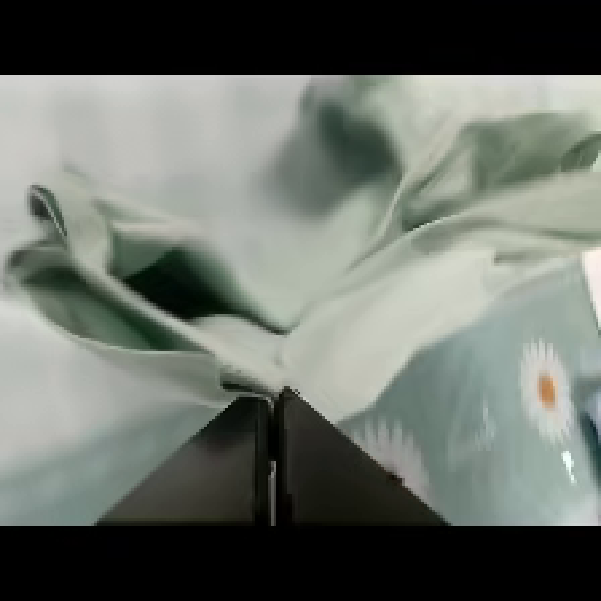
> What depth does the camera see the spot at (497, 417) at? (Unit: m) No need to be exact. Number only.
0.74
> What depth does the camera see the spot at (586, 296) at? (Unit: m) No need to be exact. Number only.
0.93
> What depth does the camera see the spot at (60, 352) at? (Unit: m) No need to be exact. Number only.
0.45
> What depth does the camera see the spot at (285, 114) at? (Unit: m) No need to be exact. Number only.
0.61
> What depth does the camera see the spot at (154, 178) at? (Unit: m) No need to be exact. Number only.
0.52
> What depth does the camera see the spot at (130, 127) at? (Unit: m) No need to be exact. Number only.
0.51
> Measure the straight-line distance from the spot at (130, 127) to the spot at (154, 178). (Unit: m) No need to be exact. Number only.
0.04
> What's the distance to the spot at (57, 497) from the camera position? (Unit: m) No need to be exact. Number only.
0.43
